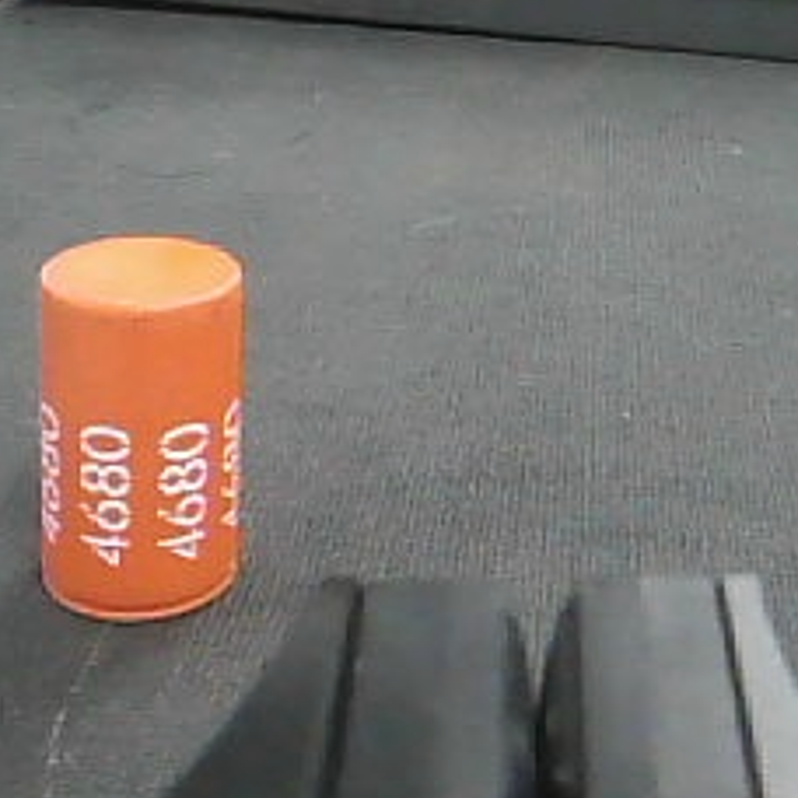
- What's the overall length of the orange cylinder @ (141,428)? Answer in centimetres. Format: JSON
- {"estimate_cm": 8.8}
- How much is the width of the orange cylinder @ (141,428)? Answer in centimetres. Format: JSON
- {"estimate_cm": 4.4}
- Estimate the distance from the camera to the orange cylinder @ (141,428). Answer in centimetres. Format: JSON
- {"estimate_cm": 38.3}
